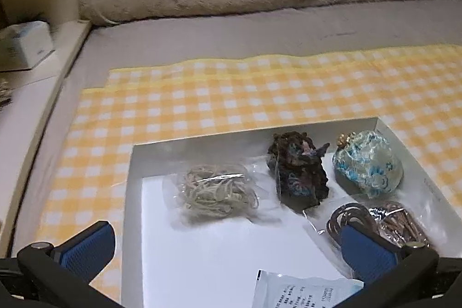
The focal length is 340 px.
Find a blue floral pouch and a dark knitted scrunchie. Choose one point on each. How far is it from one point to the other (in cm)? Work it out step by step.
Blue floral pouch: at (367, 168), depth ≈ 34.6 cm
Dark knitted scrunchie: at (298, 172), depth ≈ 35.0 cm
Difference in the image plane ≈ 7.6 cm
Depth difference = 35.0 − 34.6 = 0.4 cm
Distance = √(difference in the image plane² + depth difference²) = √(7.6² + 0.4²) = 7.6 cm
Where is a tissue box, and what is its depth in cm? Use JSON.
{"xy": [15, 46], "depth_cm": 57.9}
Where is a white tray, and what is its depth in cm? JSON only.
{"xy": [252, 133], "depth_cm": 39.7}
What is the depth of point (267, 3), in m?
0.814
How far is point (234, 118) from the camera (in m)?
0.495
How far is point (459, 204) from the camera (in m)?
0.343
